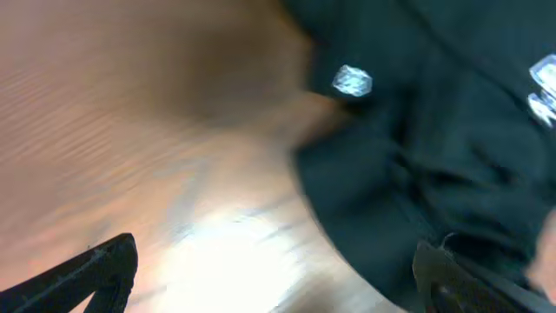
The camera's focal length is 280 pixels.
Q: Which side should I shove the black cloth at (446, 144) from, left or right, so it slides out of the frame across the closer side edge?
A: left
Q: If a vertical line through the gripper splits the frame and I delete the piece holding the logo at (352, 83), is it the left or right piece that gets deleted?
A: right
